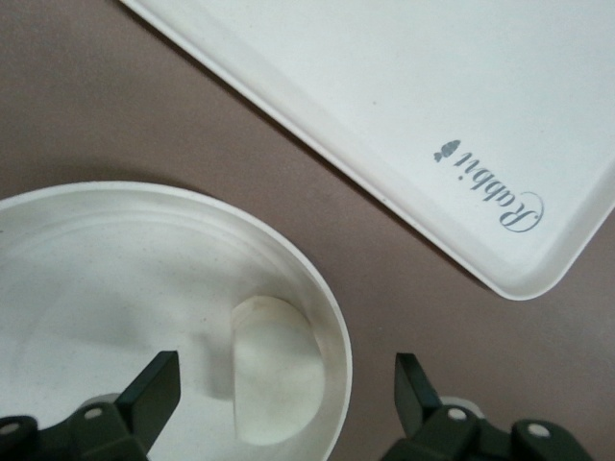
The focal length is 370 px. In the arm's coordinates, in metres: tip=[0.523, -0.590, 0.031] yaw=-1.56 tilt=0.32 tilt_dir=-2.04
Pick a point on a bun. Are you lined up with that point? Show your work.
Bun: pixel (274, 381)
Spot straight below the gripper: (287, 375)
Offset right in the picture ≈ -0.007 m
Offset up in the picture ≈ 0.003 m
Picture right, in the arm's axes = (cos(yaw), sin(yaw)) = (cos(-1.56), sin(-1.56)) = (0.011, -1.000)
Picture up, in the arm's axes = (-sin(yaw), cos(yaw)) = (1.000, 0.011)
Move = offset right × picture right + offset up × picture up = -0.007 × (0.011, -1.000) + 0.003 × (1.000, 0.011) = (0.003, 0.007) m
Goal = tip + move = (0.523, -0.590) + (0.003, 0.007) = (0.526, -0.583) m
Distance to move = √(0.003² + 0.007²) = 0.008 m
Lined up (within 0.02 m)? 0.008 < 0.02, so yes
